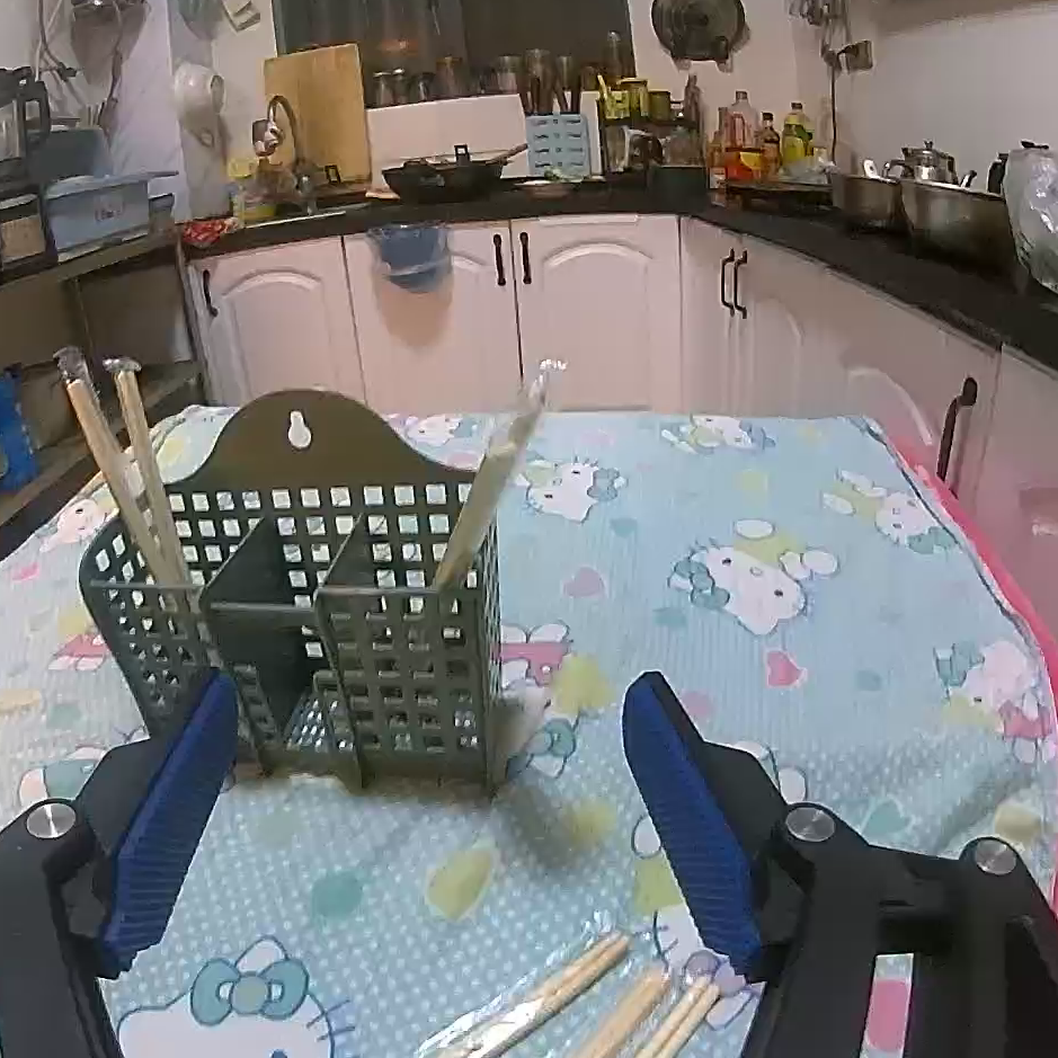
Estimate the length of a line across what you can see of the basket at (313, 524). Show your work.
Physical size ≈ 17.3 cm
Opposite edges: (290, 768), (296, 391)
Apparent size = √((296 − 290)² + (768 − 391)²) = 377 px
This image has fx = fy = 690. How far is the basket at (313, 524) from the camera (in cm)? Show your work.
Distance from the camera = focal length × physical size ÷ apparent size = 690 × 17.3 ÷ 377 = 31.7 cm
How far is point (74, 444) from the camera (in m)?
1.237
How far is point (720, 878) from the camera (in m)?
0.071
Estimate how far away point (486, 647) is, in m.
0.254
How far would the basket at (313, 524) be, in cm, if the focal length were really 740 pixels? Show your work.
Distance from the camera = focal length × physical size ÷ apparent size = 740 × 17.3 ÷ 377 = 34.0 cm
